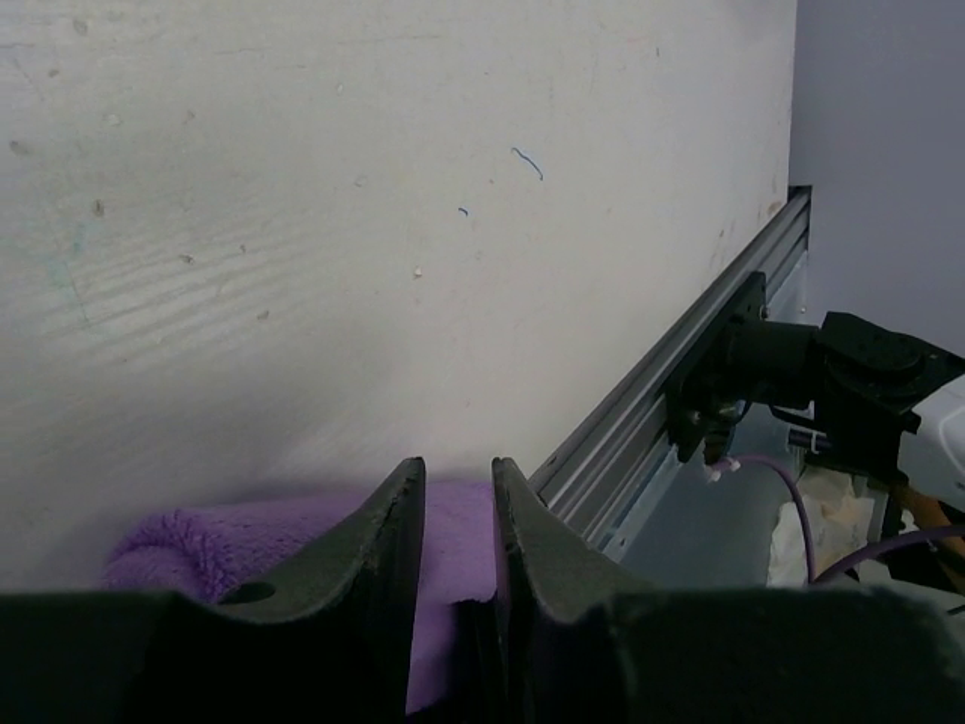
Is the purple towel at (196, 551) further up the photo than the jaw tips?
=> No
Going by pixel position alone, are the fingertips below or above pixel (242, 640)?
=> Above
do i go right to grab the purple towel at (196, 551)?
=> No
